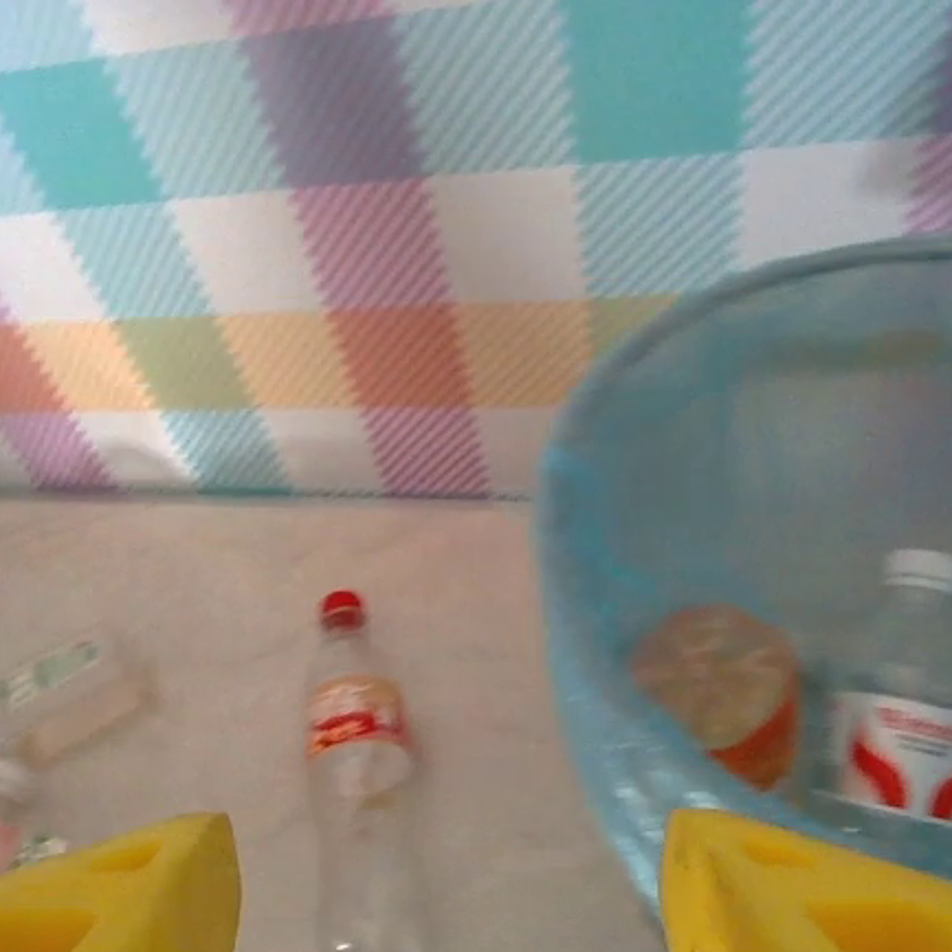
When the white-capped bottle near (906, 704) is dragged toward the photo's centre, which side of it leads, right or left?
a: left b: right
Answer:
a
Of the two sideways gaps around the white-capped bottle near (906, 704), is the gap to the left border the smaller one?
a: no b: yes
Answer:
a
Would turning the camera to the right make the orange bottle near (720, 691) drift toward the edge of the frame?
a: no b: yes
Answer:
a
